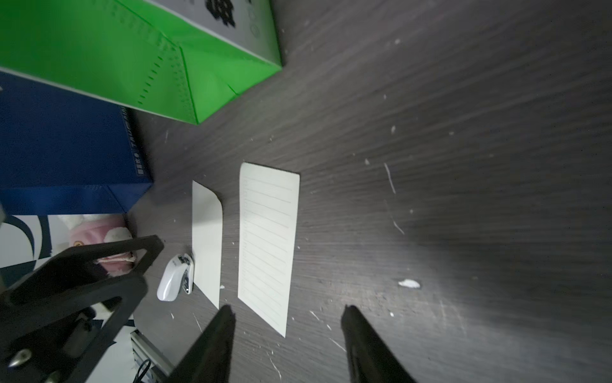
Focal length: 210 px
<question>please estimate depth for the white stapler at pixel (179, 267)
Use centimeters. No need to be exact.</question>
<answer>28 centimeters</answer>
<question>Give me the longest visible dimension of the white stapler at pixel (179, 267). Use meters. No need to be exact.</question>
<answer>0.06 meters</answer>
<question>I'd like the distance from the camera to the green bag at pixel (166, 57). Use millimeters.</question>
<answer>153 millimeters</answer>
